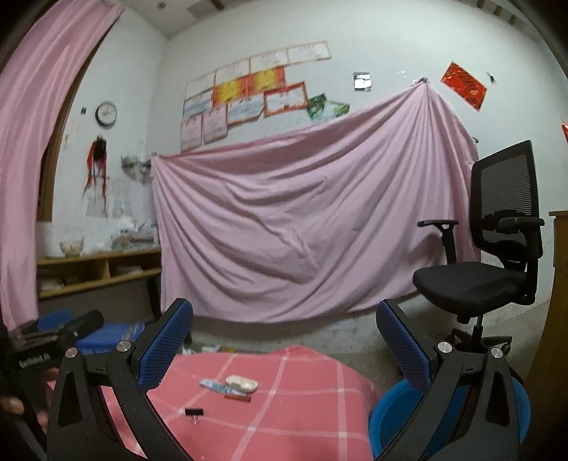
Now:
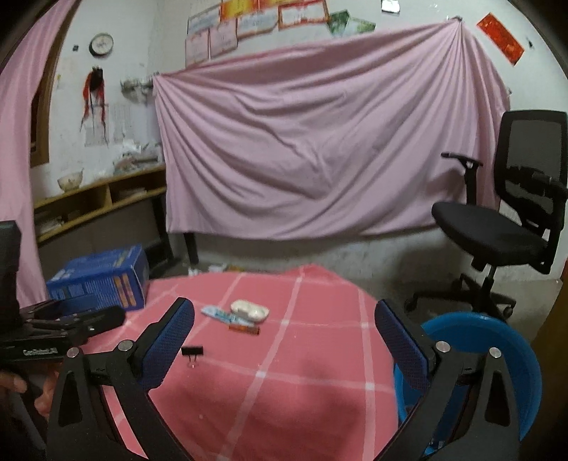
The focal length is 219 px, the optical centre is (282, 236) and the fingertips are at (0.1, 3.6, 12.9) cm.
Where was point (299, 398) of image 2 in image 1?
[284, 445]
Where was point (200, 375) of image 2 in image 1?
[200, 429]
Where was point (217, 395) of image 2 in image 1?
[214, 444]
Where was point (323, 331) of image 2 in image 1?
[304, 397]
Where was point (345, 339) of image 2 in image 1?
[324, 402]
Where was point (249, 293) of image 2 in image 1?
[242, 370]
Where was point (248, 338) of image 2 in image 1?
[240, 404]
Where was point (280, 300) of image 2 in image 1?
[268, 375]
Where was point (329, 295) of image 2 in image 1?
[310, 369]
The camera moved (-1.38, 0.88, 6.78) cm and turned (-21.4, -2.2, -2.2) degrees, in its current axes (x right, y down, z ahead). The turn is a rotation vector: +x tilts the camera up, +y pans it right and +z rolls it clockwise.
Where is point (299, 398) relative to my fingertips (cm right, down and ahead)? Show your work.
In image 1: (284, 445)
Lens distortion: too large to triangulate
Depth by eye ≈ 15.2 cm
Right of the camera ≈ 1.5 cm
Down from the camera ≈ 14.1 cm
Offset = (right, down, depth) − fingertips = (1.5, 14.1, 15.2) − (0.1, 3.6, 12.9) = (1.4, 10.5, 2.3) cm
Between the fingers? no
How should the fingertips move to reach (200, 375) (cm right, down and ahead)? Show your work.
In image 1: (200, 429)
Lens distortion: too large to triangulate
Depth by eye ≈ 17.6 cm
Right of the camera ≈ -8.2 cm
Down from the camera ≈ 13.9 cm
Offset = (right, down, depth) − fingertips = (-8.2, 13.9, 17.6) − (0.1, 3.6, 12.9) = (-8.3, 10.3, 4.7) cm
Between the fingers? no
